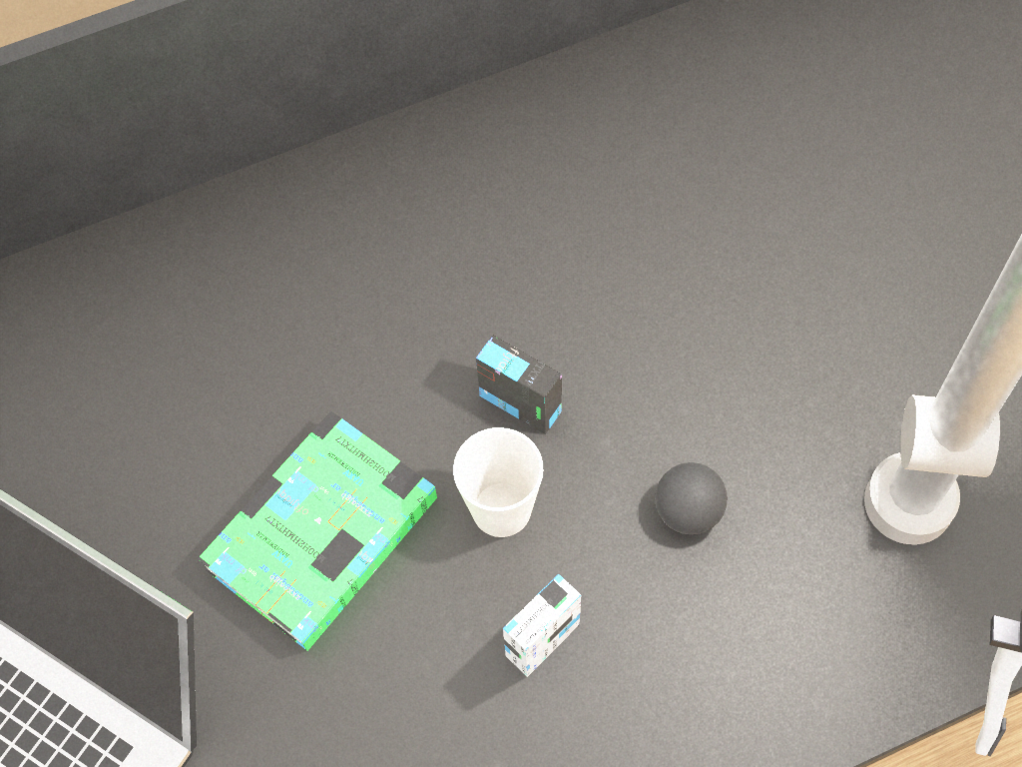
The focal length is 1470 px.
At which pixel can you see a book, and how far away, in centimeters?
(318, 529), 136.2 centimeters

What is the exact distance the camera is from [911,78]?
1.606 metres

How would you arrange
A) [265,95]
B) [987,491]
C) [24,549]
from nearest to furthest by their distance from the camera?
[24,549] → [987,491] → [265,95]

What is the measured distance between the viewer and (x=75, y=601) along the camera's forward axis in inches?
48.25

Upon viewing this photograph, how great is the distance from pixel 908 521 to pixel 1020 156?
1.508ft

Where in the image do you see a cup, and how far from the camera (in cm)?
(499, 479), 139.9 cm

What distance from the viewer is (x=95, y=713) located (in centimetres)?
131.0

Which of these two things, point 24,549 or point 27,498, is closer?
point 24,549

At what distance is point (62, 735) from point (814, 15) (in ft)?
3.578

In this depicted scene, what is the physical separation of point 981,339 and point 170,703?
72.6cm

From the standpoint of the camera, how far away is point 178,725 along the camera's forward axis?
127.1 centimetres

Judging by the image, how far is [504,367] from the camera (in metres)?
1.369

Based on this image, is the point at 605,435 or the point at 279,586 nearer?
the point at 279,586

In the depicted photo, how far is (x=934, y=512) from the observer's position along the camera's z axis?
134.9 cm

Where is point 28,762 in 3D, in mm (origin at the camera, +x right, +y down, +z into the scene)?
(-425, 333, 1292)

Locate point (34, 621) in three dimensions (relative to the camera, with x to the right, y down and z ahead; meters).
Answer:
(-0.422, 0.211, 1.300)

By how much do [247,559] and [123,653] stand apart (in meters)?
0.155

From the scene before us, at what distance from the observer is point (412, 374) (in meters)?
1.463

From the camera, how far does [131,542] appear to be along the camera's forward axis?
1.393 meters
